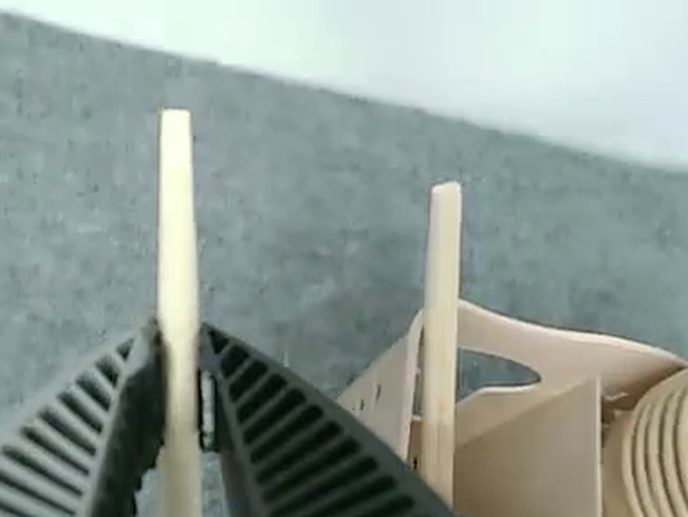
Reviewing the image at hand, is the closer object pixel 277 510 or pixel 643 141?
pixel 277 510

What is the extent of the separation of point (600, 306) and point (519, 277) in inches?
2.05

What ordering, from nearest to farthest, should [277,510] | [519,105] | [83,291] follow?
[277,510] < [83,291] < [519,105]

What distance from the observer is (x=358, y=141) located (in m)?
0.474

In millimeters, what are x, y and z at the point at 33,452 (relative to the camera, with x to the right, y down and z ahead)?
(-37, 24, 96)

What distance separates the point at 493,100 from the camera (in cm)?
52.3

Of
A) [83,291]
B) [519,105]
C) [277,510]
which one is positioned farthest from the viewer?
[519,105]

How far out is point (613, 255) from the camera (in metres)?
0.512

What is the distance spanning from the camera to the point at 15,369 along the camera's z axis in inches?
13.93

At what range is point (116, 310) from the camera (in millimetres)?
384

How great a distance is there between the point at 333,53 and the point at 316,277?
0.143 m

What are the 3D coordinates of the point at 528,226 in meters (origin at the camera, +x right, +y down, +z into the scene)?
(0.106, -0.019, 0.497)

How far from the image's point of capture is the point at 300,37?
0.481 m

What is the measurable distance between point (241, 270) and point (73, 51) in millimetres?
148

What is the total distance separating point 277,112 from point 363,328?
13.0cm

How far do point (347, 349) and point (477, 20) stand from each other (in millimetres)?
196

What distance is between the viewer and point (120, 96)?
0.426 metres

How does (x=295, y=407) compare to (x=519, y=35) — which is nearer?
(x=295, y=407)

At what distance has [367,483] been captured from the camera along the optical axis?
0.095m

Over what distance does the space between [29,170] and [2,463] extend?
327 mm

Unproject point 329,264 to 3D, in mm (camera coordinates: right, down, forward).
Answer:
(-8, 3, 445)

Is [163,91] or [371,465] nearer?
[371,465]

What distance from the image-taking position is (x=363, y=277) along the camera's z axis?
45.0 cm
